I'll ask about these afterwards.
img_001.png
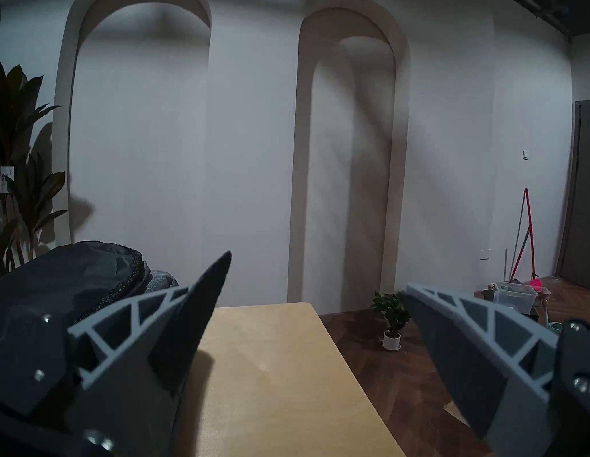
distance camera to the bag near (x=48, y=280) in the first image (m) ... 0.25
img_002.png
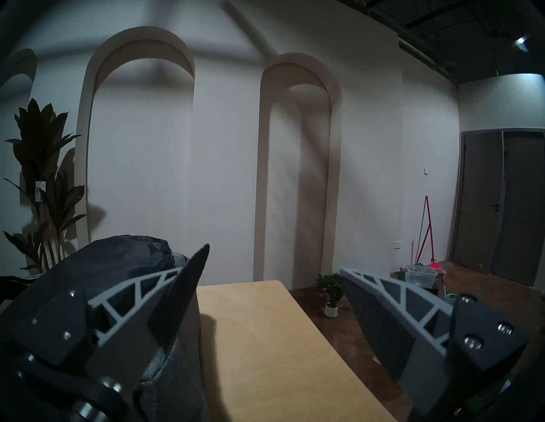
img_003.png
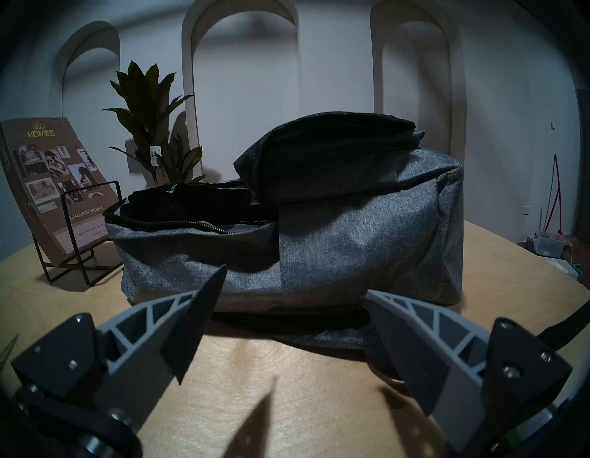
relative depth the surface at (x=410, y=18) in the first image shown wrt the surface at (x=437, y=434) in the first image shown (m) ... 0.56
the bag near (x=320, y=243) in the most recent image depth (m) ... 0.18
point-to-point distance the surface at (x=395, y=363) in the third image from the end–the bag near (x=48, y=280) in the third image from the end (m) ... 1.68
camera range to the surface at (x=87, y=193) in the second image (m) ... 1.38
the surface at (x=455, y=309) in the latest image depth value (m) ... 0.22
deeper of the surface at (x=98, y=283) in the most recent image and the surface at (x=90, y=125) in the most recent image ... surface at (x=90, y=125) in the most recent image
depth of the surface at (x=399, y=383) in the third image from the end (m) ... 1.38
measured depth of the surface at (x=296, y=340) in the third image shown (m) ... 0.19
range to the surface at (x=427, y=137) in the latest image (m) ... 1.72
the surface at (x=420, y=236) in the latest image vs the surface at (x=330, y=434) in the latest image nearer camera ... surface at (x=330, y=434) in the latest image
